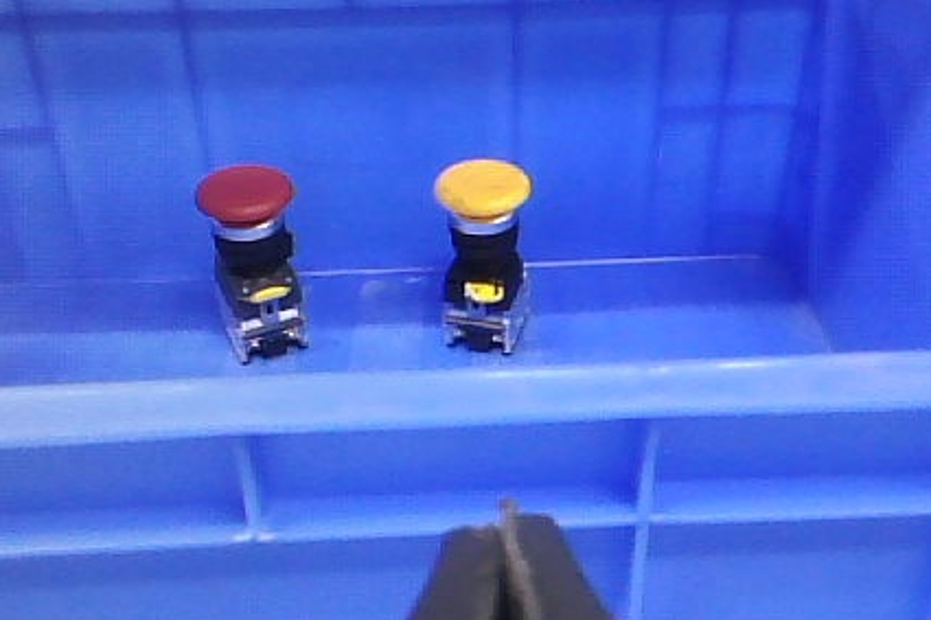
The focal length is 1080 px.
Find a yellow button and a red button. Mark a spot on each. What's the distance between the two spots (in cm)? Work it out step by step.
Yellow button: pixel (485, 189), depth ≈ 42.7 cm
Red button: pixel (242, 196), depth ≈ 42.5 cm
Offset in the image plane ≈ 9.6 cm
Depth offset = 42.7 - 42.5 = 0.2 cm
Distance = √(offset in the image plane² + depth offset²) = √(9.6² + 0.2²) = 9.6 cm
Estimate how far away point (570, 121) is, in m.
0.479
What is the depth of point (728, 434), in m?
0.183
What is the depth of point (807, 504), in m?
0.191
